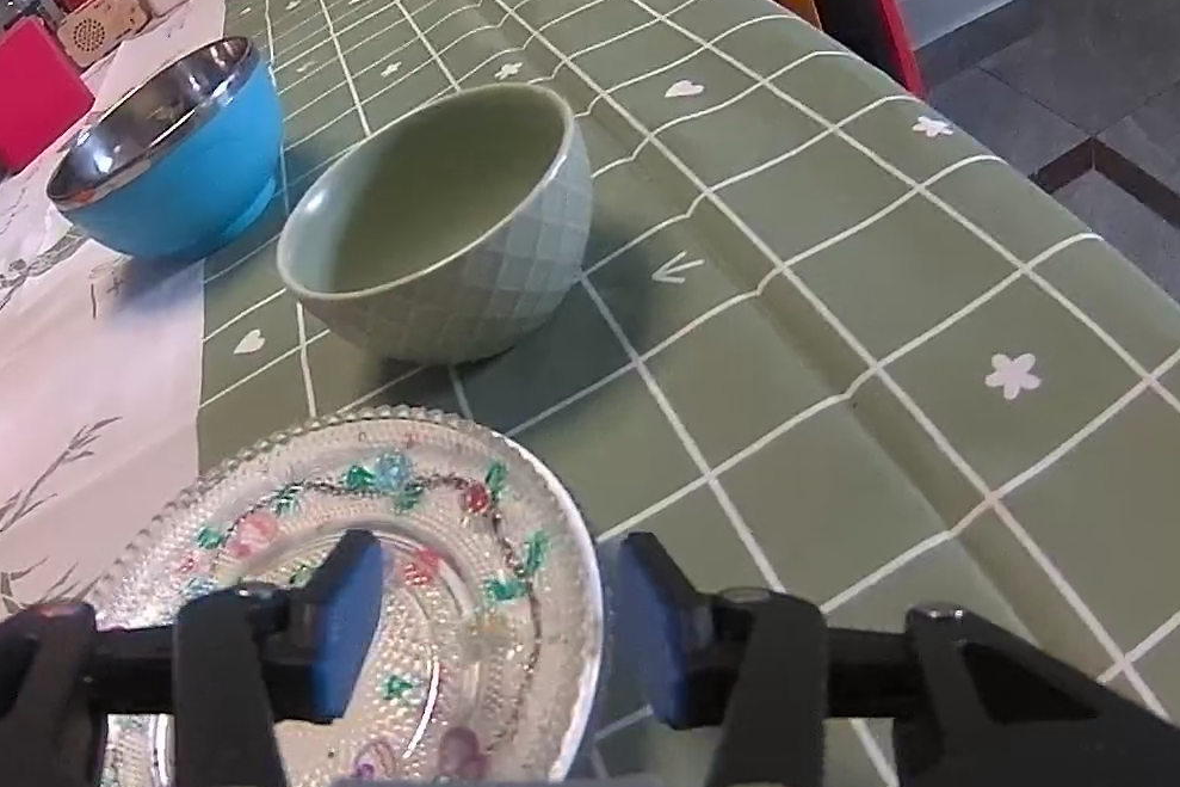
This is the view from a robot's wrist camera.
The way the green checked cloth @ (835, 356) must go, vertically in the frame, to land at the green ceramic bowl @ (490, 167) is up.
direction to move the green ceramic bowl @ (490, 167) to reach the blue steel-lined bowl @ (172, 172), left or right: left
In the camera's frame, moving the green checked cloth @ (835, 356) to where the blue steel-lined bowl @ (172, 172) is takes 232 mm to the left, 79 mm up and 160 mm forward.
